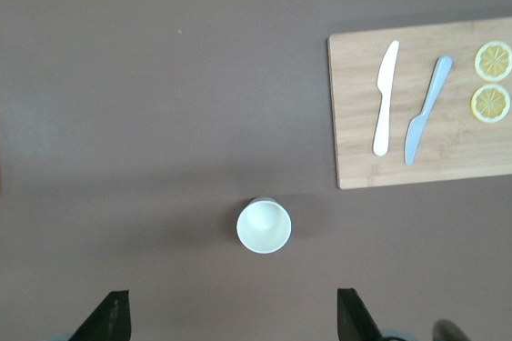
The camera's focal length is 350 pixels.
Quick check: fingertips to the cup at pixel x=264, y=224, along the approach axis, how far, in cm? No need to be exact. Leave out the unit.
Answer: 39
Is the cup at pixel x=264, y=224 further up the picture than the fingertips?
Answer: yes
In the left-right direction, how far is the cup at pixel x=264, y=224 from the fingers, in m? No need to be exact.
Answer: 0.03 to the right
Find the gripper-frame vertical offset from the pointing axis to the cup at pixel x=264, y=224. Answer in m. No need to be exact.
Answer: 0.08 down
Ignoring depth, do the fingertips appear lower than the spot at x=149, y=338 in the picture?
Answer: no
